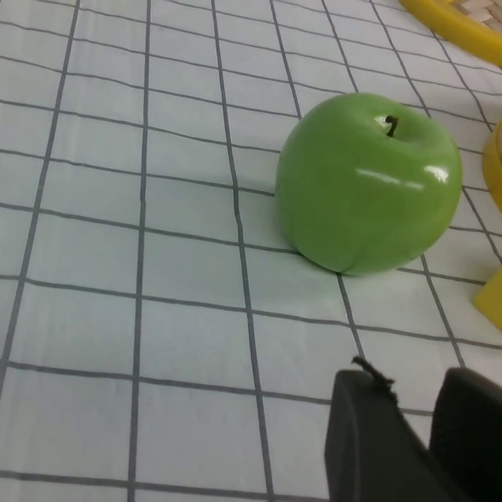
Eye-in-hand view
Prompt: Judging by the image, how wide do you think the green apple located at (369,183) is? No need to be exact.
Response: 0.08m

